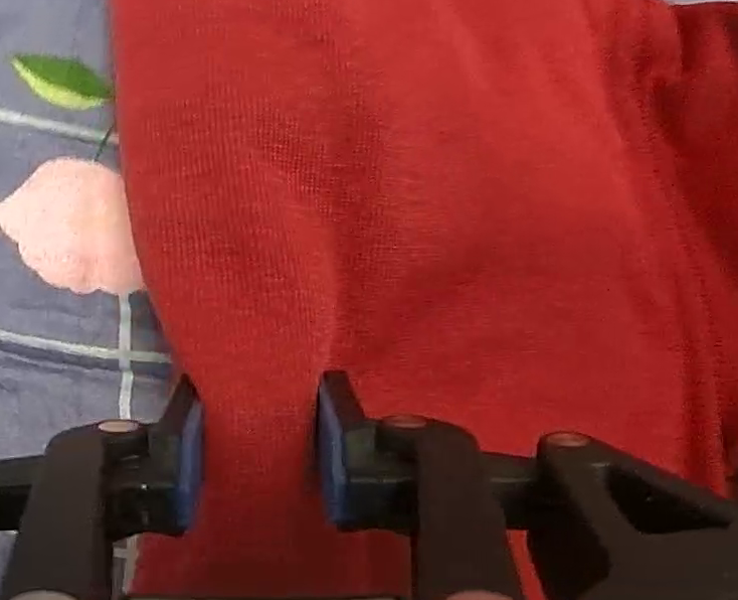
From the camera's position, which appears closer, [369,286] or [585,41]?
[369,286]

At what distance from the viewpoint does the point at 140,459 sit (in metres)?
0.10

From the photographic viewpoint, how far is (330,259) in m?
0.17

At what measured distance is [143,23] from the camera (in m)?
0.17

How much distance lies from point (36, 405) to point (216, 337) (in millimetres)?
98

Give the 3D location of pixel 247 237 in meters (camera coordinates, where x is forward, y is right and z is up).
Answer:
(0.160, -0.026, 0.014)

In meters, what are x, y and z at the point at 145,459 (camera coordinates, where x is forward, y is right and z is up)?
(0.105, -0.032, -0.024)

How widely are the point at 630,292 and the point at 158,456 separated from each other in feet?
0.51

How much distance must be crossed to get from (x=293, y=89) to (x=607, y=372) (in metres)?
0.12

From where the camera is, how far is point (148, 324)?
22.5 centimetres

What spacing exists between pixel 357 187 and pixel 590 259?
77mm

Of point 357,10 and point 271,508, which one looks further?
point 357,10

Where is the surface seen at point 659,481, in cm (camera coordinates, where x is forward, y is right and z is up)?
(9.0, 3.8, -2.4)

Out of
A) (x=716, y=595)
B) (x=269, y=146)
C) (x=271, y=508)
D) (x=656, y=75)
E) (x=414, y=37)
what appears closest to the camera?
(x=716, y=595)

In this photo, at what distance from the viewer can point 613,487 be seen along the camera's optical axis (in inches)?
3.67

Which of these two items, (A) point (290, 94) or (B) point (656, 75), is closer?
(A) point (290, 94)

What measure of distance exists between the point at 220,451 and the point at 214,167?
63 millimetres

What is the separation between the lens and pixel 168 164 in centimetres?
16.5

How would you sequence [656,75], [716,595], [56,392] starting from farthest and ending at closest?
[656,75] > [56,392] > [716,595]

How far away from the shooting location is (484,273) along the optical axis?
0.648ft

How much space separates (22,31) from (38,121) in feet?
0.11

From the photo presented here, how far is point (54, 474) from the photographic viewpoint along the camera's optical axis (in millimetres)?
86

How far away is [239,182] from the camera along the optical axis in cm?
16.3
